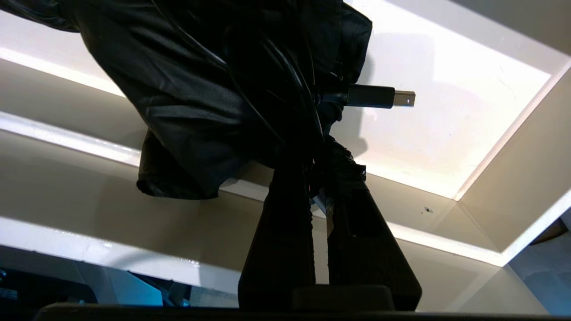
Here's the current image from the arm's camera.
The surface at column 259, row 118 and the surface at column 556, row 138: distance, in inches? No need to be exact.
around 9 in
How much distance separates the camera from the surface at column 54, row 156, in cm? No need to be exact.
around 17 cm
